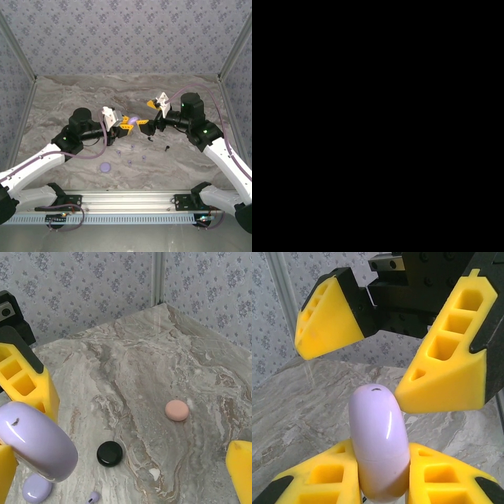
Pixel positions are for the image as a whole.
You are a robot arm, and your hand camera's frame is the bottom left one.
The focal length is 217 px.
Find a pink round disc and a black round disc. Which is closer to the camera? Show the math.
Pink round disc: pixel (177, 410), depth ~ 45.7 cm
Black round disc: pixel (109, 453), depth ~ 39.9 cm
Depths: 39.9 < 45.7
Answer: black round disc
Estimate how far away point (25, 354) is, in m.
0.13
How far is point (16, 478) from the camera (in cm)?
39.9
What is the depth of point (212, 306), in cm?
68.3
